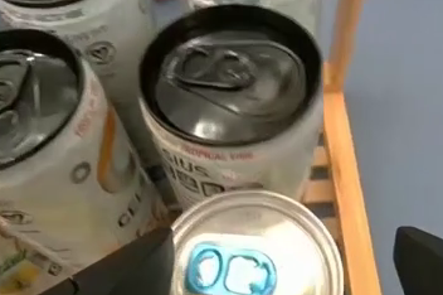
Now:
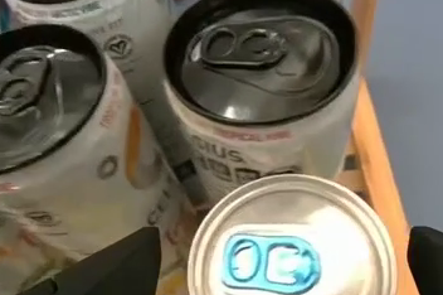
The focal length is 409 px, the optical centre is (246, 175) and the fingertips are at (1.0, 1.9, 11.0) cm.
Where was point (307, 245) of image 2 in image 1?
[265, 258]
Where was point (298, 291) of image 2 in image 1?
out of view
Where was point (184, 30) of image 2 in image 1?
[160, 48]
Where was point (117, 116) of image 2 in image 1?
[92, 125]
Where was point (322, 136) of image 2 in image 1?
[283, 158]
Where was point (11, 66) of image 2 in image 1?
out of view
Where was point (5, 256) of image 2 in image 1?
out of view
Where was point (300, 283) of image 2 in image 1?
[256, 293]
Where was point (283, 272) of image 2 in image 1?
[242, 283]
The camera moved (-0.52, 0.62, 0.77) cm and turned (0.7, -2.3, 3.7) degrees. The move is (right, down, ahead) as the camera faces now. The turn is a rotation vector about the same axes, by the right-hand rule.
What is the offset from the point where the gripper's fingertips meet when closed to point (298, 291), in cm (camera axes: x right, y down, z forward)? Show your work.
Same point in image 1: out of view, so can't triangulate
Estimated depth ≈ 9.6 cm
Right of the camera = (x - centre x) * depth / focal length = (298 - 246) * 9.6 / 409 = 1.2 cm
Down from the camera = (y - centre y) * depth / focal length = (291 - 175) * 9.6 / 409 = 2.7 cm
From the fingertips = (right, down, depth) - fingertips = (1.2, 2.7, 9.6) - (1.0, 1.9, 11.0) = (0.2, 0.8, -1.4) cm
If I closed now, would that point be between the fingertips? yes
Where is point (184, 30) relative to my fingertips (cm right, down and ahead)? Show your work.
Same point in image 1: (160, 48)
Lens distortion: small
Without the rotation = (160, 48) rotated by (-0.7, 2.3, -3.7) degrees = (170, 60)
Shift in y = 60 - 30 = 30 px
Pixels from centre = 60 - 175 = -115 px
Depth = (focal length * move down - pixels from centre * move ahead) / shift = (409 * 0.62 - (-115) * 0.77) / 30 = (253.58 - (-88.55)) / 30 = 342.13 / 30 = 11.4 cm
Right of the camera = (x - centre x) * depth / focal length = (184 - 246) * 11.4 / 409 = -1.7 cm
Down from the camera = (y - centre y) * depth / focal length = (30 - 175) * 11.4 / 409 = -4.0 cm
From the fingertips = (right, down, depth) - fingertips = (-1.7, -4.0, 11.4) - (1.0, 1.9, 11.0) = (-2.7, -5.9, 0.4) cm
If I closed now, would that point be between the fingertips? no
